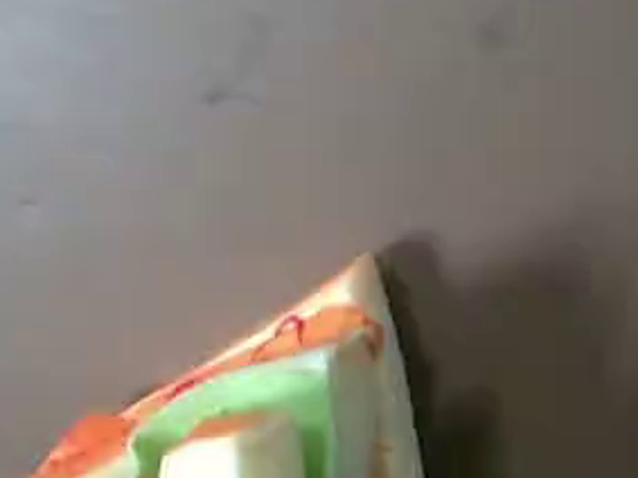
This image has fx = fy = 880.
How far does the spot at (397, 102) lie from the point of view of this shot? Depth: 150 mm.
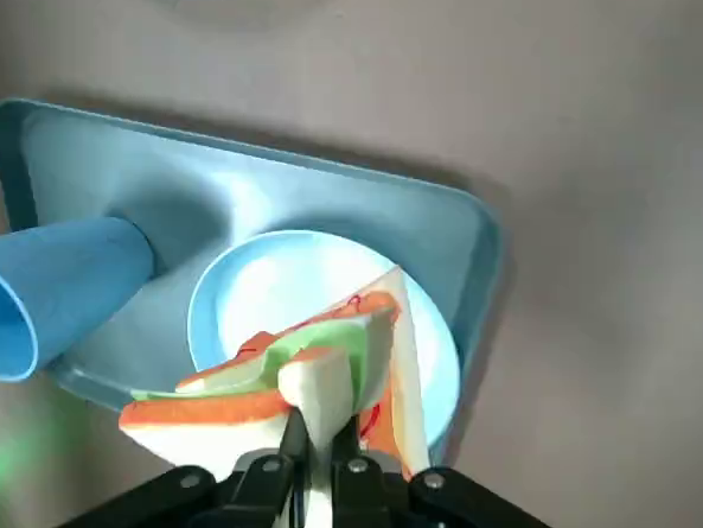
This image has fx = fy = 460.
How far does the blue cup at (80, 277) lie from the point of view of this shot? Depth: 261 mm.
